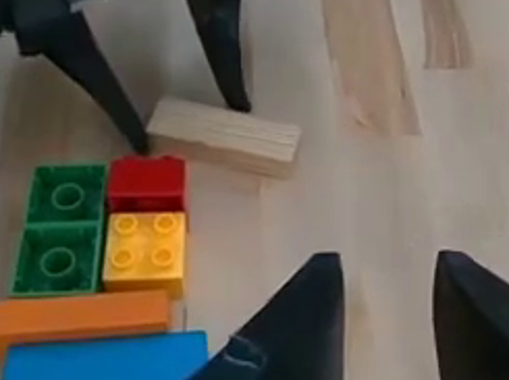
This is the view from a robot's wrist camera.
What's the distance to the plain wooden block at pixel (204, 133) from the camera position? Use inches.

Looking through the camera, the plain wooden block at pixel (204, 133) is about 12.9 in away.

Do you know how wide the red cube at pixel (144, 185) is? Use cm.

For the red cube at pixel (144, 185), the width is 2.3 cm.

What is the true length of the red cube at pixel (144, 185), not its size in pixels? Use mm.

The overall length of the red cube at pixel (144, 185) works out to 33 mm.

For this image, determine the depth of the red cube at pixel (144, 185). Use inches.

The distance from the camera to the red cube at pixel (144, 185) is 11.3 in.

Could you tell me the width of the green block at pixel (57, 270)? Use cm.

The span of the green block at pixel (57, 270) from edge to edge is 3.1 cm.

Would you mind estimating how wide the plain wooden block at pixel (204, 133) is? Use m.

The true width of the plain wooden block at pixel (204, 133) is 0.026 m.

